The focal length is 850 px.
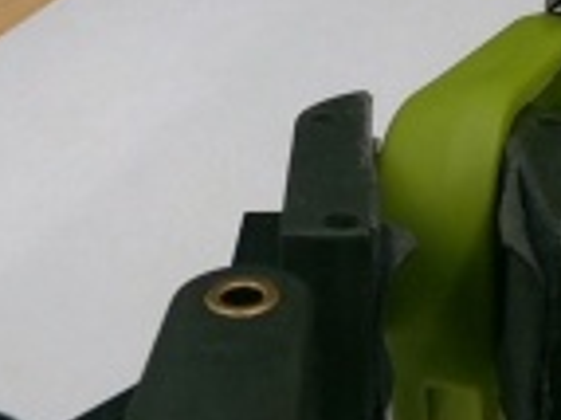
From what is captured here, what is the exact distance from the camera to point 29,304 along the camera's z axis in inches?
12.91

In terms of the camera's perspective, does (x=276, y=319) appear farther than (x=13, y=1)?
No

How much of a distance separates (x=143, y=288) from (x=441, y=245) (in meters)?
0.252

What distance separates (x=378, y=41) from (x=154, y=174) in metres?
0.144

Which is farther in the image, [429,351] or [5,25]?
[5,25]

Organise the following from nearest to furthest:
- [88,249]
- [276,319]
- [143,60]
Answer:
[276,319], [88,249], [143,60]

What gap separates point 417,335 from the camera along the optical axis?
0.292 feet

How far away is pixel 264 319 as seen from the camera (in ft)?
0.223

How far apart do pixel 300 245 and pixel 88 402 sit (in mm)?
230

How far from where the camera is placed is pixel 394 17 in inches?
18.19

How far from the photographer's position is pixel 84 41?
1.585 ft

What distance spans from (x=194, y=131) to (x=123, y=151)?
0.033 m

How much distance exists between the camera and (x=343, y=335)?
0.253 feet

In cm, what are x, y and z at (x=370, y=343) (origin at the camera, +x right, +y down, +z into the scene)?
(0.8, 1.2, 7.8)

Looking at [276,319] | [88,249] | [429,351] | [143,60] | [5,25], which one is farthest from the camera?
[5,25]

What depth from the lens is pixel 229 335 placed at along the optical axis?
0.217 ft

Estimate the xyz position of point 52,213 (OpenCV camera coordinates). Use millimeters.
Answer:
(-94, 2, 369)

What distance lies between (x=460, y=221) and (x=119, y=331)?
242 millimetres

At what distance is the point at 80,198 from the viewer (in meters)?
0.374

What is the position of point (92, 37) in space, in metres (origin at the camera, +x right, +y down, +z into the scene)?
(-0.103, -0.096, 0.485)

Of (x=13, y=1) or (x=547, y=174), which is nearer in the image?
(x=547, y=174)

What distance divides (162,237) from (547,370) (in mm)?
283

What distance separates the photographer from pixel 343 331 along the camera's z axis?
0.077m
